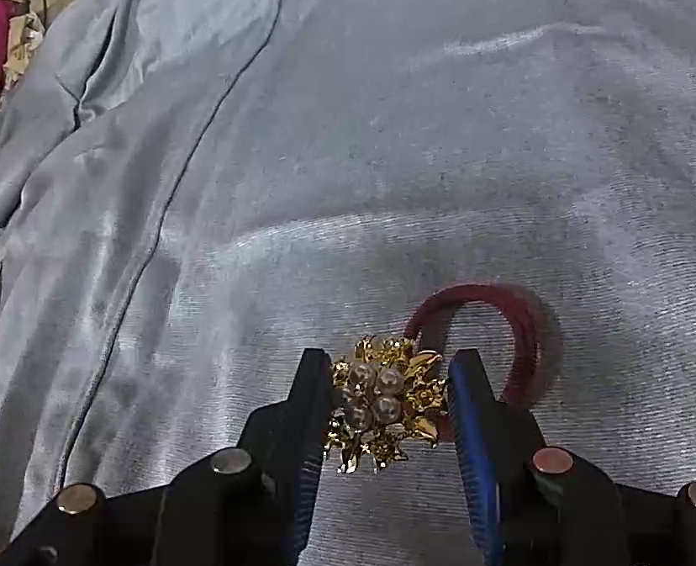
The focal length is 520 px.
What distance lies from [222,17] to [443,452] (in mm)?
480

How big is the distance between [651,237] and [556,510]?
124mm

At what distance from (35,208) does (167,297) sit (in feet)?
0.896

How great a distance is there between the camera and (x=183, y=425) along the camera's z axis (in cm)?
23.2

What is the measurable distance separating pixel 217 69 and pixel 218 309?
0.858ft

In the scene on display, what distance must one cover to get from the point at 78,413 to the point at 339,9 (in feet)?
1.142

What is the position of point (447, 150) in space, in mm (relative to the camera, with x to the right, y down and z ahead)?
(46, -61, 232)

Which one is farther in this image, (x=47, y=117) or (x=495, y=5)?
(x=47, y=117)

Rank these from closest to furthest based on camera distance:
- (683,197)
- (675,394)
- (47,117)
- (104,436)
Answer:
(675,394)
(683,197)
(104,436)
(47,117)

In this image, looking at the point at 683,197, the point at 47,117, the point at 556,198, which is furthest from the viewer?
the point at 47,117

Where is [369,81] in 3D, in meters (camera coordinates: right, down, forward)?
(0.012, -0.121, 0.295)

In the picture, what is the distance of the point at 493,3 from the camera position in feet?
0.913

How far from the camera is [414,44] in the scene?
0.293 m

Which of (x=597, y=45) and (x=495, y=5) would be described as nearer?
(x=597, y=45)

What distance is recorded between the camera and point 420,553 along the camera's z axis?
15.1 centimetres

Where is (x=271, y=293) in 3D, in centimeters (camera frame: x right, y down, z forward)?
(-3.6, 0.5, 24.5)

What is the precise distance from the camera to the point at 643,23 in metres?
0.209

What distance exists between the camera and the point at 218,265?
27.8 centimetres

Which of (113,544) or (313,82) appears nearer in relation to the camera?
(113,544)

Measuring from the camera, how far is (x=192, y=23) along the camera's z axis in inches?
19.49

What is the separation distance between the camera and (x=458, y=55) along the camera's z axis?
0.871 ft

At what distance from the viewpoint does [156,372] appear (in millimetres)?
261

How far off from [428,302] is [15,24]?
2.657 ft
